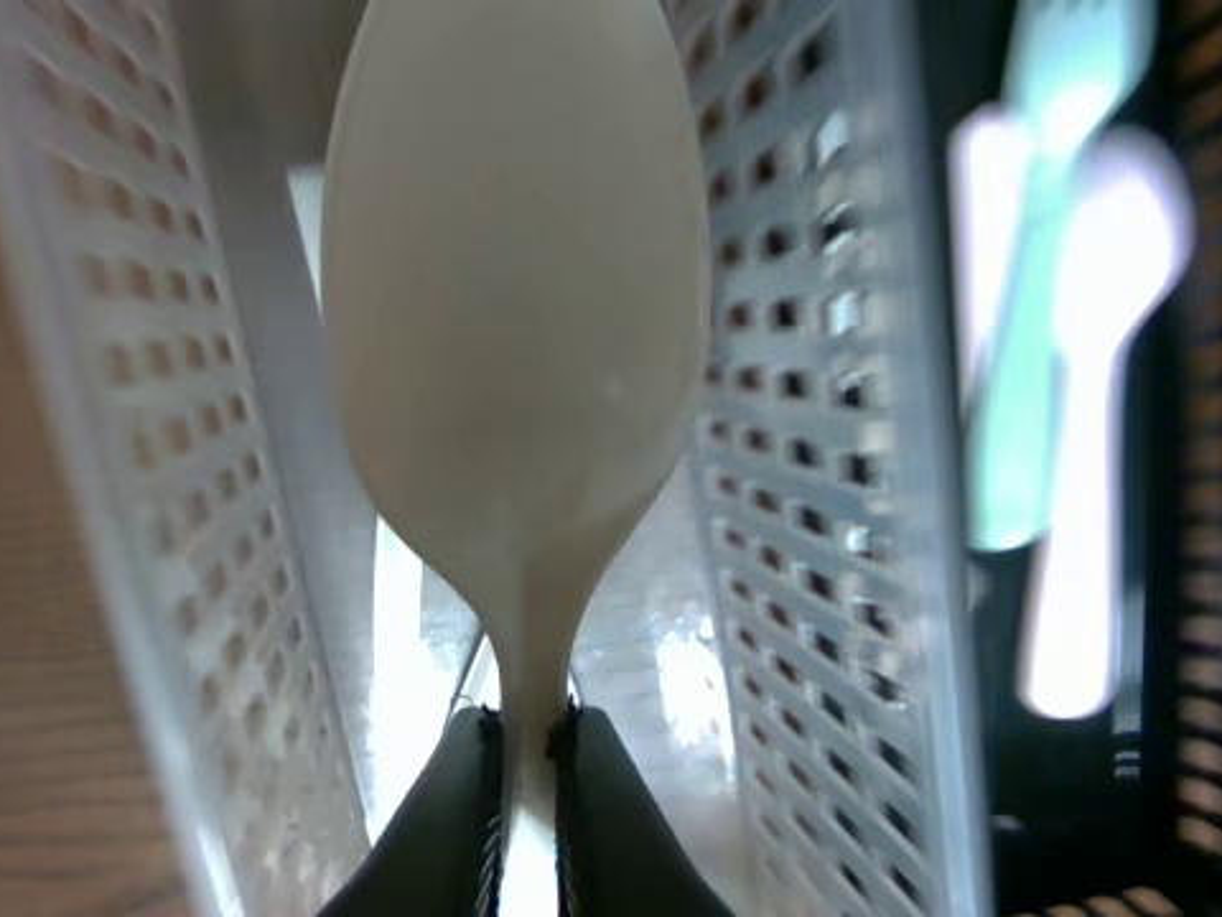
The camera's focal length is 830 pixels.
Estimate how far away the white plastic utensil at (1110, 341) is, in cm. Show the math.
Real size ≈ 15.6 cm
Edges: (1044, 713), (1147, 134)
Size in pixels = sqrt((1147 - 1044)^2 + (713 - 134)^2) = 588 px
Depth = focal length * real size / size in pixels = 830 * 15.6 / 588 = 22.0 cm
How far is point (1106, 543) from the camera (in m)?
0.225
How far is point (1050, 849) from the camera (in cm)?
24.3
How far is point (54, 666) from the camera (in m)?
0.202
